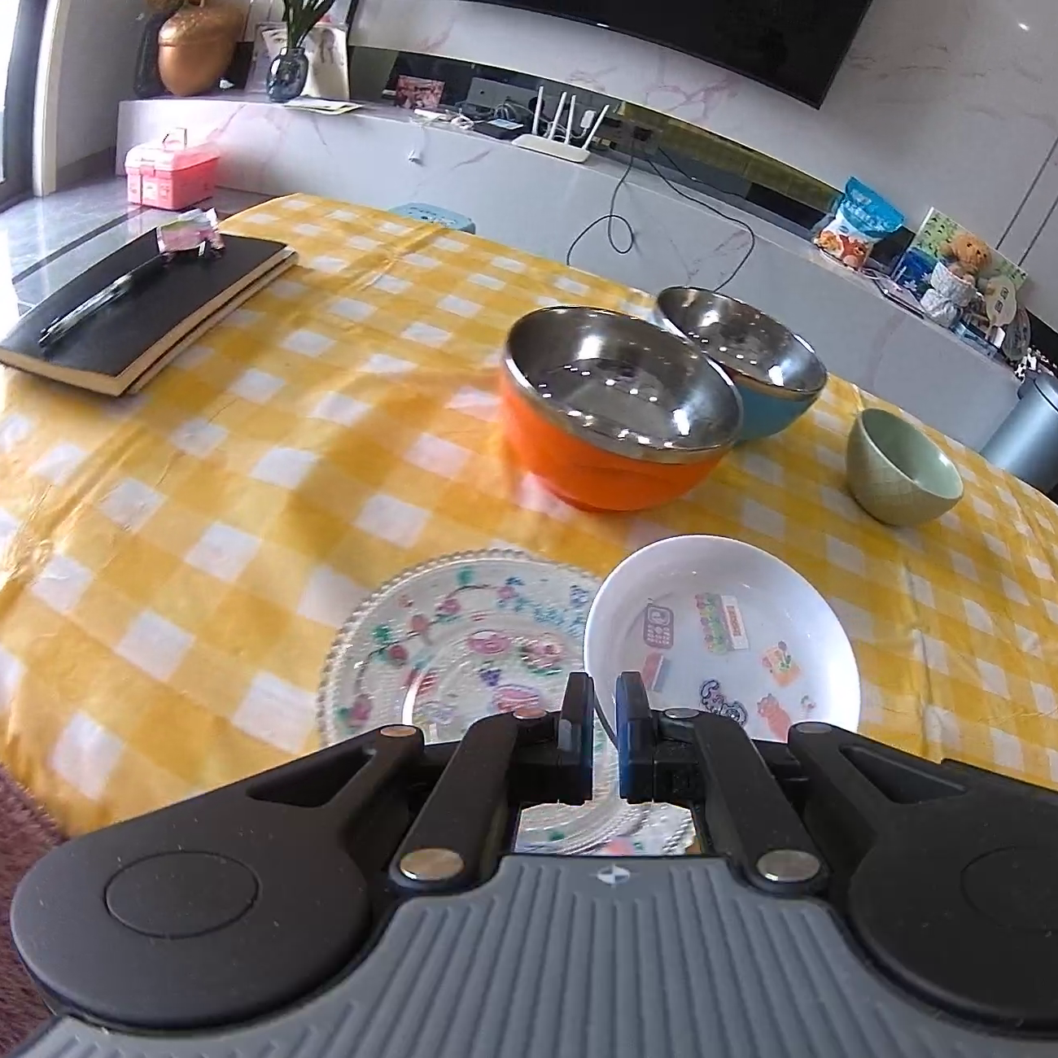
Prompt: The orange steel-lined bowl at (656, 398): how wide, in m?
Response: Close to 0.117 metres.

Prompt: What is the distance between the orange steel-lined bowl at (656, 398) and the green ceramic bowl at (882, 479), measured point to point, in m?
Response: The distance is about 0.176 metres.

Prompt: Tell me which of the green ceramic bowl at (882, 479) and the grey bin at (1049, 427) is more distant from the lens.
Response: The grey bin lies farther out.

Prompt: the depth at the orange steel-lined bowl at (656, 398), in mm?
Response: Roughly 348 millimetres from the viewpoint.

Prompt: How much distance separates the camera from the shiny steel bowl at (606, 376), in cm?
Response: Estimated at 34.6 centimetres.

